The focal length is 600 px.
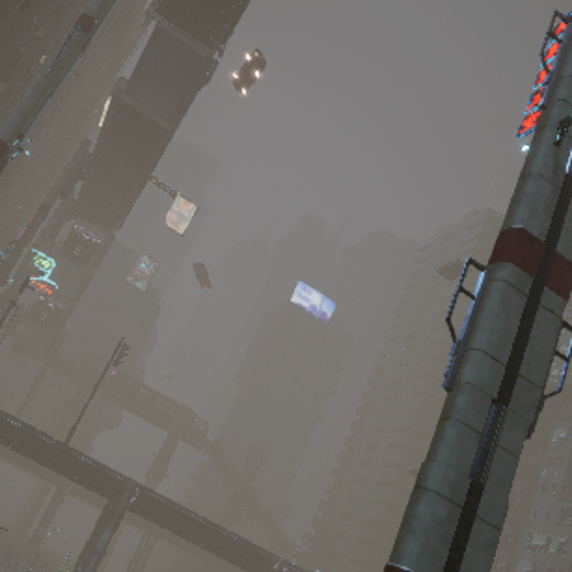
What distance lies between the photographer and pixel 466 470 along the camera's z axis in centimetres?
1385

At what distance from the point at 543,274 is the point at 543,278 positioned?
99 mm

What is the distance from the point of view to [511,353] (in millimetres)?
15388

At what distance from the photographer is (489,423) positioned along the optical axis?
14614 millimetres

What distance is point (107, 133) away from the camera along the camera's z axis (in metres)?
53.0

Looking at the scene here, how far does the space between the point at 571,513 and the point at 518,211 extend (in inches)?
2253

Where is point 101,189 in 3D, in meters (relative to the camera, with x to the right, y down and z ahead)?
(-19.66, -10.06, 61.58)

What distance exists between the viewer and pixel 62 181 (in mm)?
54250

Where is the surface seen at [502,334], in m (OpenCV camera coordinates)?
(4.96, 1.26, 15.35)

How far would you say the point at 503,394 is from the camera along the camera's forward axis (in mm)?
14779

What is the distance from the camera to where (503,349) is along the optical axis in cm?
1525

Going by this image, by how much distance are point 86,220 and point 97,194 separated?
27.2 feet

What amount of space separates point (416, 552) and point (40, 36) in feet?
155

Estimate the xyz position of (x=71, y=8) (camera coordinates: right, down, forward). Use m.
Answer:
(-17.62, -22.26, 48.45)

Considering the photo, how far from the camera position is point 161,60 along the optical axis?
46.8 m

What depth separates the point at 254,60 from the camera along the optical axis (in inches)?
2079
